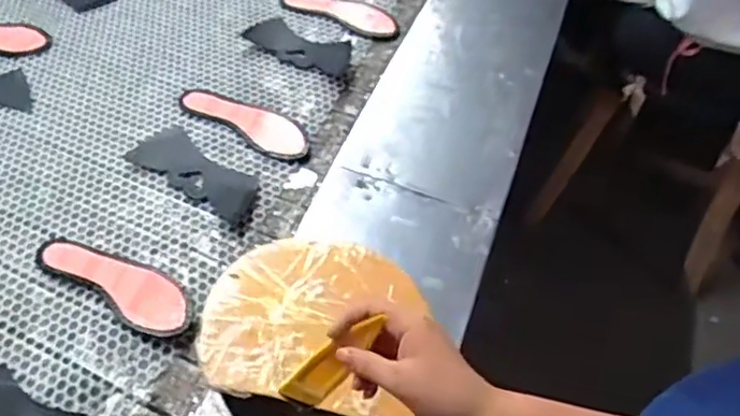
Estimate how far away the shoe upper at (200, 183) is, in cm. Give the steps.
Edge pixels: (142, 141), (253, 211)
True size parallel to the image plane ~ 19.5 cm
Apparent size = sqrt((253 - 142)**2 + (211 - 141)**2) = 131 px
Focal length ~ 650 px
Depth = focal length * true size / apparent size = 650 * 19.5 / 131 = 96.8 cm
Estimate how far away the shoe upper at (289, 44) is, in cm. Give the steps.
Edge pixels: (242, 31), (350, 68)
True size parallel to the image plane ~ 20.2 cm
Apparent size = sqrt((350 - 242)**2 + (68 - 31)**2) = 114 px
Depth = focal length * true size / apparent size = 650 * 20.2 / 114 = 115.2 cm
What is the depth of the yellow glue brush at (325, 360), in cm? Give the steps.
Edge pixels: (294, 401), (382, 314)
True size parallel to the image plane ~ 10.2 cm
Apparent size = sqrt((382 - 294)**2 + (401 - 314)**2) = 124 px
Depth = focal length * true size / apparent size = 650 * 10.2 / 124 = 53.5 cm
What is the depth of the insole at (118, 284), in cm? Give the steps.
Edge pixels: (53, 238), (187, 328)
True size parallel to the image plane ~ 20.6 cm
Apparent size = sqrt((187 - 53)**2 + (328 - 238)**2) = 161 px
Depth = focal length * true size / apparent size = 650 * 20.6 / 161 = 83.2 cm
